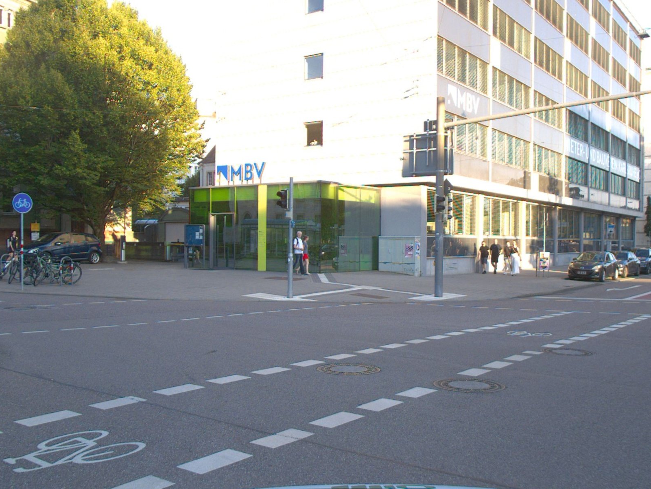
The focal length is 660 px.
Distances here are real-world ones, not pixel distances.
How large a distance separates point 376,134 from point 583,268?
40.6 ft

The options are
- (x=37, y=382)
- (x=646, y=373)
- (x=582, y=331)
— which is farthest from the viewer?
(x=582, y=331)

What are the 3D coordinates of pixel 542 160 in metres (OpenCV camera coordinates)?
(14.51, -5.34, 43.39)

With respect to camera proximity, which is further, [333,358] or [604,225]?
[604,225]

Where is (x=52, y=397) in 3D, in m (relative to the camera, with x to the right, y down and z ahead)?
(-2.63, 1.40, 6.43)

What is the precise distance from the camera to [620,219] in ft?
207

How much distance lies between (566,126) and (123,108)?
31.1m

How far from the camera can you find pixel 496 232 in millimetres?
38415

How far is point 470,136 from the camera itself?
34207 millimetres

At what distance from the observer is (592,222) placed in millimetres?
58447

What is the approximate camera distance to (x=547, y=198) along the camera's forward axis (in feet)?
141

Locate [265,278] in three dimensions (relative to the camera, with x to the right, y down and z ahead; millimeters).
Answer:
(-2285, 1260, 25322)

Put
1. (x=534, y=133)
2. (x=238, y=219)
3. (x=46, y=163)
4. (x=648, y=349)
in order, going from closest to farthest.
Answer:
(x=648, y=349)
(x=238, y=219)
(x=46, y=163)
(x=534, y=133)

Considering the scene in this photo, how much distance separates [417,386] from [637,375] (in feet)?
9.10

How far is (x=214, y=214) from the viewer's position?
106 ft

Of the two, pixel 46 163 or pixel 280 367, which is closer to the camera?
pixel 280 367

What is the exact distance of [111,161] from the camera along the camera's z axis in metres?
36.1

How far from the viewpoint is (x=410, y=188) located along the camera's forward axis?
1225 inches

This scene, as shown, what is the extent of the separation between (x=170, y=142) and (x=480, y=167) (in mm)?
16947

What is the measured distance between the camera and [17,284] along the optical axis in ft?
77.1

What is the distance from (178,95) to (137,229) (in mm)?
23239

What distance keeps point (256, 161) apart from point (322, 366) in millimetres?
29185

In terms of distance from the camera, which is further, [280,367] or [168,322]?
[168,322]
